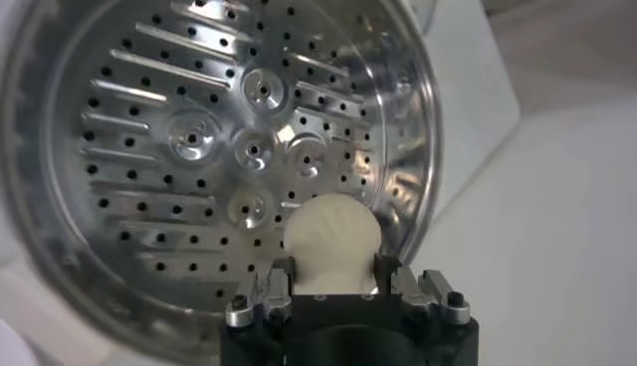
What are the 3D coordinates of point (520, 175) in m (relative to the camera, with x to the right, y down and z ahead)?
(0.357, -0.024, 0.585)

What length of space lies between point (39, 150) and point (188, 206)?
0.10 metres

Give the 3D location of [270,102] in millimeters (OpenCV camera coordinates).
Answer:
(-44, -74, 283)

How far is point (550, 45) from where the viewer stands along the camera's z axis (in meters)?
0.89

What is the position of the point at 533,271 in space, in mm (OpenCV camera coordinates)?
(288, 111, 439)

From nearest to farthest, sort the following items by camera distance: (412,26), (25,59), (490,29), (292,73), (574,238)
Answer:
(25,59), (412,26), (292,73), (574,238), (490,29)

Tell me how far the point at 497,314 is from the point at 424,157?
266 mm

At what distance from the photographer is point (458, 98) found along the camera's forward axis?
23.59 inches

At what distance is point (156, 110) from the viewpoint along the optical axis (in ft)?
0.80

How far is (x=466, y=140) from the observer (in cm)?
61.9

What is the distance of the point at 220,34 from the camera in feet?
0.85

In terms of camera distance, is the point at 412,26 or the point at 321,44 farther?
the point at 321,44

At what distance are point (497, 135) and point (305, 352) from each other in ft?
2.19

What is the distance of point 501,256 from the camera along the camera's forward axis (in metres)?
0.48

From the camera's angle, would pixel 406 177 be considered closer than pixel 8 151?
No

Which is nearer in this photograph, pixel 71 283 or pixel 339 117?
pixel 71 283

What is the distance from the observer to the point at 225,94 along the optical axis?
26.5cm

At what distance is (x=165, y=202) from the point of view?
25.3 centimetres

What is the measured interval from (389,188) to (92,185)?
0.817ft

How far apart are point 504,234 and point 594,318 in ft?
0.54

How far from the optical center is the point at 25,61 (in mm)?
160

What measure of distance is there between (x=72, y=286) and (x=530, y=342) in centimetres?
44.8

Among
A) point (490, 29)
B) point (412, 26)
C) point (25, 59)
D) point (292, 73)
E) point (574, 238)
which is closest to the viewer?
point (25, 59)
